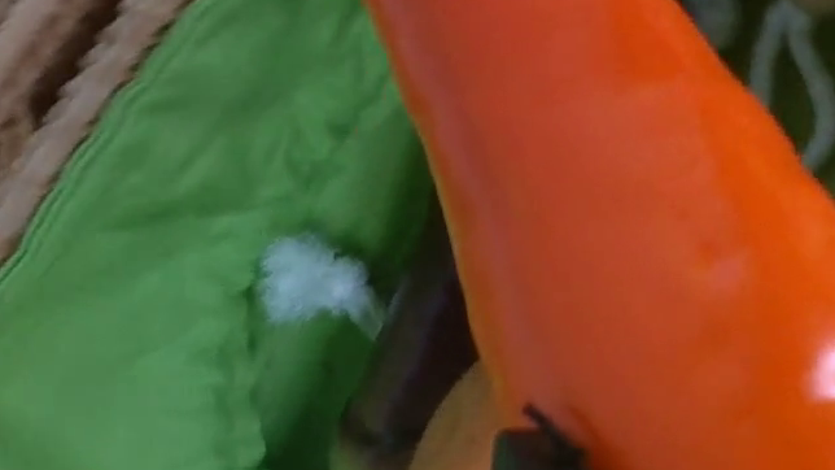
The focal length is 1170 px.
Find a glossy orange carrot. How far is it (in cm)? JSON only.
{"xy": [698, 323], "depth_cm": 9.4}
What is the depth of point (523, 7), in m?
0.11
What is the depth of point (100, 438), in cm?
25.0
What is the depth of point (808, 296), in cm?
9.2
